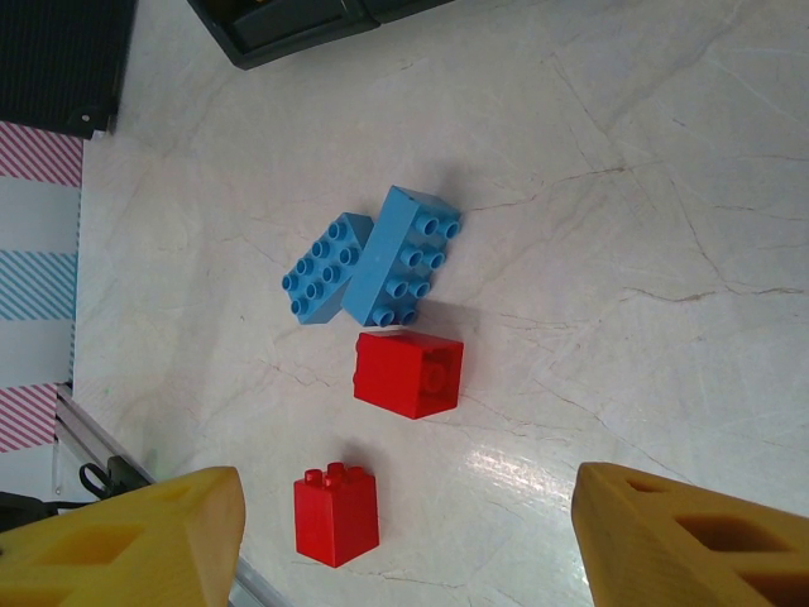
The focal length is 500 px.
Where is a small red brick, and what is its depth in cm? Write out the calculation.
Position in the image: (336, 512)
Opposite edges: (334, 462), (338, 565)
Apparent span = √((338 − 334)² + (565 − 462)²) = 103 px
True span ≈ 5.3 cm
Distance from the camera = focal length × true span ÷ apparent span = 500 × 5.3 ÷ 103 = 25.7 cm
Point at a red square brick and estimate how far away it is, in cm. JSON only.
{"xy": [407, 374], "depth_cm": 21.4}
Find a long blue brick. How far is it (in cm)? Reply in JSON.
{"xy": [405, 254], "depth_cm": 21.9}
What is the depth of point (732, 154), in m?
0.16
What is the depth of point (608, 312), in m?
0.19
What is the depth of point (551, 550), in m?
0.20
